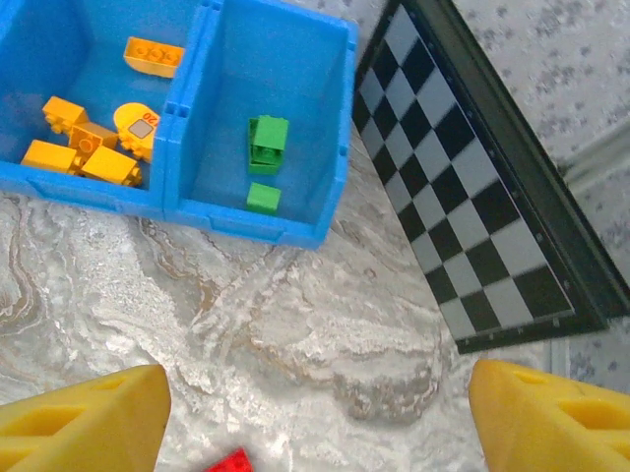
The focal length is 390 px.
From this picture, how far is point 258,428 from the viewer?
348 millimetres

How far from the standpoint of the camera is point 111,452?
0.070 meters

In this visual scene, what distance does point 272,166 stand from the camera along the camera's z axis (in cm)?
42.6

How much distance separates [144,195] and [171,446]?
8.69 inches

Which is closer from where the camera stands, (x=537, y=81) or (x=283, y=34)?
(x=283, y=34)

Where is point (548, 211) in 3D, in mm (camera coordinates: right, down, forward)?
(180, -19, 295)

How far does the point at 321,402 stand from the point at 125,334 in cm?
19.4

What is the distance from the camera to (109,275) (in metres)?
0.364

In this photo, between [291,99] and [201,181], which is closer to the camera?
[201,181]

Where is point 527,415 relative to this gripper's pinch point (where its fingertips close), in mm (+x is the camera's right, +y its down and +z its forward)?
(38, -2, -23)

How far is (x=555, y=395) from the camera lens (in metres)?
0.071

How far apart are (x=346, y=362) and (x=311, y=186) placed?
0.195 meters

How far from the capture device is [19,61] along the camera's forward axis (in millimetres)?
337

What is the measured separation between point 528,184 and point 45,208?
0.438 metres

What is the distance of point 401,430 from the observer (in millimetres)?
379

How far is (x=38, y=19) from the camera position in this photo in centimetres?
35.4

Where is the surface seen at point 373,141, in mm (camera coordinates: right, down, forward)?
(71, -119, 480)

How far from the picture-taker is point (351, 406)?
0.376 metres

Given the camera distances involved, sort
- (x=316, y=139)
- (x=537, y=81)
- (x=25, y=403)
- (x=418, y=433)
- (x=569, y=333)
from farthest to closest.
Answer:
1. (x=537, y=81)
2. (x=316, y=139)
3. (x=418, y=433)
4. (x=569, y=333)
5. (x=25, y=403)

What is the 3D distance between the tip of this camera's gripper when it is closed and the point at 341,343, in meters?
0.314

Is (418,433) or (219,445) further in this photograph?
(418,433)

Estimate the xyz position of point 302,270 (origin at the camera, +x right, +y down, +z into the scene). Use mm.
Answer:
(-15, 37, 416)

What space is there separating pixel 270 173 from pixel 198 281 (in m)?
0.145

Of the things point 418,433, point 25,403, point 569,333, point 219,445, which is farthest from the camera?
point 418,433

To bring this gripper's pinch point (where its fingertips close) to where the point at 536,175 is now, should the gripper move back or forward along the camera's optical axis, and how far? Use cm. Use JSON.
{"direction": "forward", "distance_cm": 21.3}

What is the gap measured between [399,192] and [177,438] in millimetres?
340

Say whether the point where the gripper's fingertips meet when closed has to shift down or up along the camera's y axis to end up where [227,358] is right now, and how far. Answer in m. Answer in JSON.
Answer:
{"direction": "down", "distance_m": 0.080}
